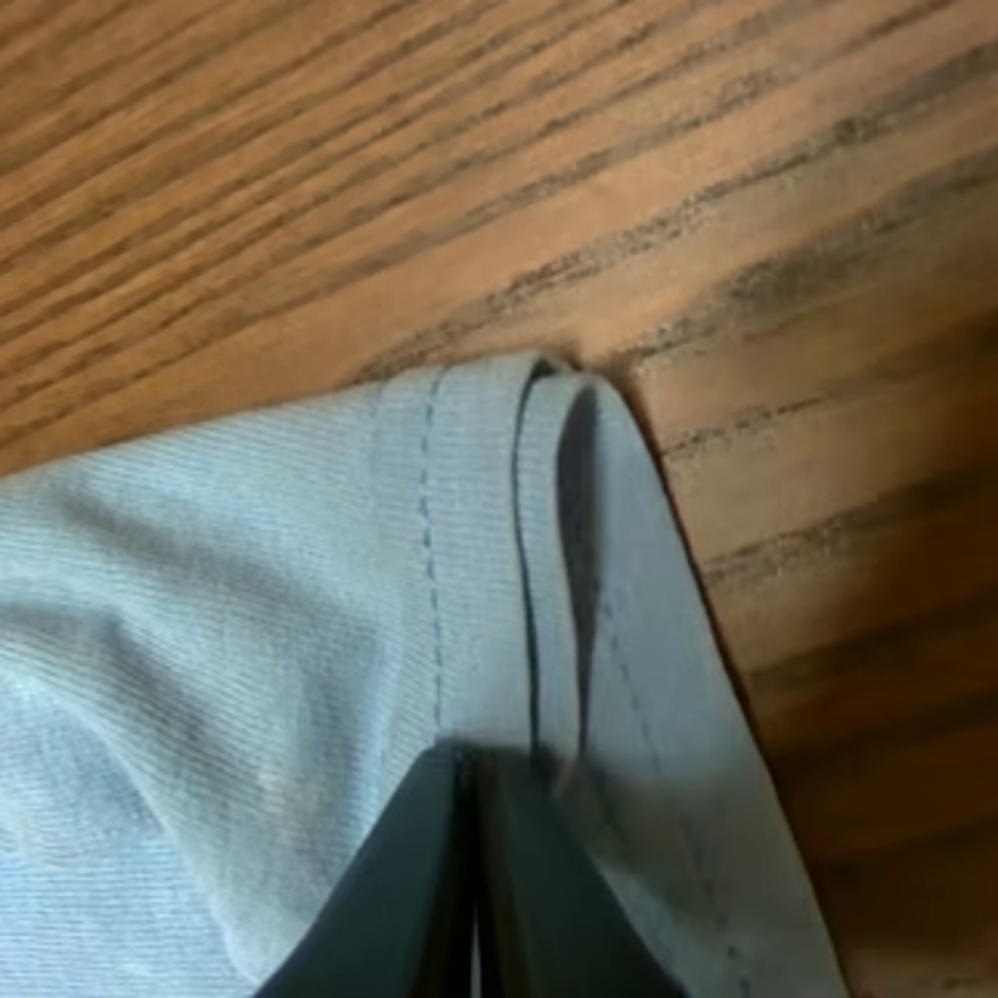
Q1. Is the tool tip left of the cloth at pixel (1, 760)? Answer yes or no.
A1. no

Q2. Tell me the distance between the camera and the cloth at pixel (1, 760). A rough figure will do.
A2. 116mm

